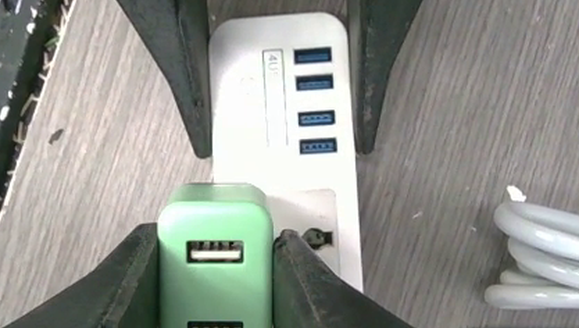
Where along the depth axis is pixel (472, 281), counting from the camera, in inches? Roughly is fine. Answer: 9 inches
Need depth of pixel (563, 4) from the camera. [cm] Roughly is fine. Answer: 24 centimetres
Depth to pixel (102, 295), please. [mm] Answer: 96 millimetres
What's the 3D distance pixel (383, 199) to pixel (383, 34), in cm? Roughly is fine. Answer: 8 centimetres
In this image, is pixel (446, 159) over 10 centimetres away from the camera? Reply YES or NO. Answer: YES
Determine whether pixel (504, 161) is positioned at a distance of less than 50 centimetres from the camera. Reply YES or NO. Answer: YES
